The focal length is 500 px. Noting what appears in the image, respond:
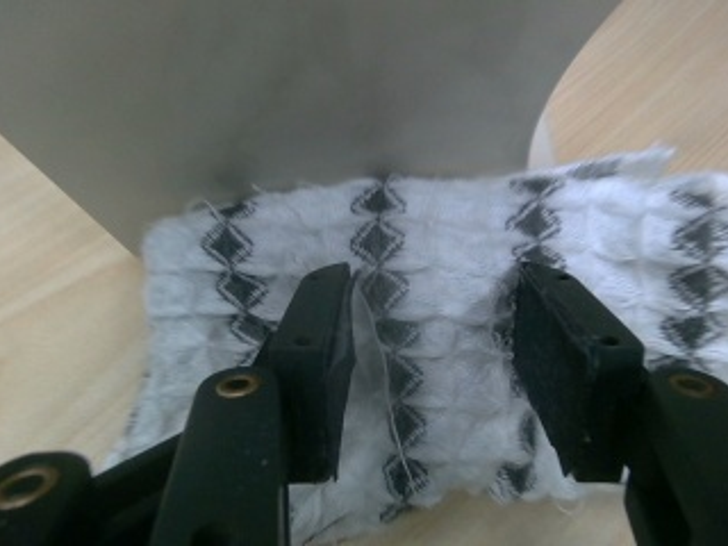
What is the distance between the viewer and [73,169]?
9.7 cm

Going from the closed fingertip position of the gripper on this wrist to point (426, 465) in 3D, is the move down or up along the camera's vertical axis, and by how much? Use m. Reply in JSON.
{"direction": "down", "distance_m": 0.030}

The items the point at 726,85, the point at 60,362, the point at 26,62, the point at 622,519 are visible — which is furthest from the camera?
the point at 726,85

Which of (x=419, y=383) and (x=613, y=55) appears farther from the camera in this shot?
(x=613, y=55)

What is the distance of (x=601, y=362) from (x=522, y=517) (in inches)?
2.90

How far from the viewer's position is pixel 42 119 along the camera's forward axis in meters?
0.102

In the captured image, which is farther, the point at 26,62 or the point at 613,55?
the point at 613,55

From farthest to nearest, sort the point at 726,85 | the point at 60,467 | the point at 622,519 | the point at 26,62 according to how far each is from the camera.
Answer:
the point at 726,85, the point at 622,519, the point at 26,62, the point at 60,467

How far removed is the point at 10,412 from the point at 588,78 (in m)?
0.219

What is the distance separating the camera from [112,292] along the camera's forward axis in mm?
154

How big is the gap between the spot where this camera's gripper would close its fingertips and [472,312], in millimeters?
11

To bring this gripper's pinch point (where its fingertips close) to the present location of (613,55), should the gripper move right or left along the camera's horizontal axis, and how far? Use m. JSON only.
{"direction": "right", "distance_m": 0.082}

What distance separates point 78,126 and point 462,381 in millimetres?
87

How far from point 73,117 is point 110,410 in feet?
0.267

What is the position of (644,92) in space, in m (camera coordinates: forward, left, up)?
(0.179, -0.105, 0.068)

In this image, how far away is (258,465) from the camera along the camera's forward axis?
0.056 metres

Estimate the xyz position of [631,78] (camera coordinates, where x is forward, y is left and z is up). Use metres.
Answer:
(0.182, -0.102, 0.074)

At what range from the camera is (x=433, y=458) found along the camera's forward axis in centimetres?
9.7

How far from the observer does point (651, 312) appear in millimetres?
107

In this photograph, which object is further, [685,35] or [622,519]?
[685,35]

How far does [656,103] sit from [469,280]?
0.410ft

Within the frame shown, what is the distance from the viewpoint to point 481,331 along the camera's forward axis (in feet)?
0.342

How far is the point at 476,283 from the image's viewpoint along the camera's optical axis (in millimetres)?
111

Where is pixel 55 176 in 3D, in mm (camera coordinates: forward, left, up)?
(98, 60, 19)

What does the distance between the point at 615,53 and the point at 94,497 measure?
214 mm

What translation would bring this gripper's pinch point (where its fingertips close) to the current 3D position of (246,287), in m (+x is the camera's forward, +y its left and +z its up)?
(0.001, 0.041, 0.004)

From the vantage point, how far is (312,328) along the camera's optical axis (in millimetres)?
78
